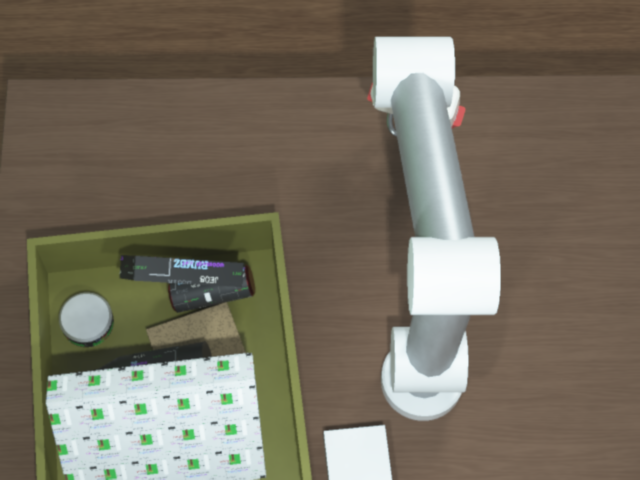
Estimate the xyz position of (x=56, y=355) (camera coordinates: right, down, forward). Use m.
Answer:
(-0.426, 0.187, 2.138)

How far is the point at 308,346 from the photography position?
215.6 centimetres

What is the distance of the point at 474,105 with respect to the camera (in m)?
2.340

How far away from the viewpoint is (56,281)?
7.181 ft

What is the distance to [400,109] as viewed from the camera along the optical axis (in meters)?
1.842

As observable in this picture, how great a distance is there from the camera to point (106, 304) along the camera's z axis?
7.014 ft

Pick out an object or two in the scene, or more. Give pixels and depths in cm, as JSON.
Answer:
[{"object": "can", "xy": [209, 294], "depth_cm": 211.3}]

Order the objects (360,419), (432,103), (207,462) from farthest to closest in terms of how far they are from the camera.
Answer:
(360,419)
(207,462)
(432,103)

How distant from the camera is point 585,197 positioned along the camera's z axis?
2272mm

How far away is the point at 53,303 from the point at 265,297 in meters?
0.348

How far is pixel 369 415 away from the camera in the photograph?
211.2 centimetres

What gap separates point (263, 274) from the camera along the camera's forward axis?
2201 millimetres

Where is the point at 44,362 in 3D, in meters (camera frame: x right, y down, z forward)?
(-0.427, 0.190, 2.052)

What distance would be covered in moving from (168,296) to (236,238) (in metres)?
0.150

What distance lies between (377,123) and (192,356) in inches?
22.17

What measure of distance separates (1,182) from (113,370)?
0.530m

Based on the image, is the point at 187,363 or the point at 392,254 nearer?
the point at 187,363

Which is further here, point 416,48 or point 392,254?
point 392,254
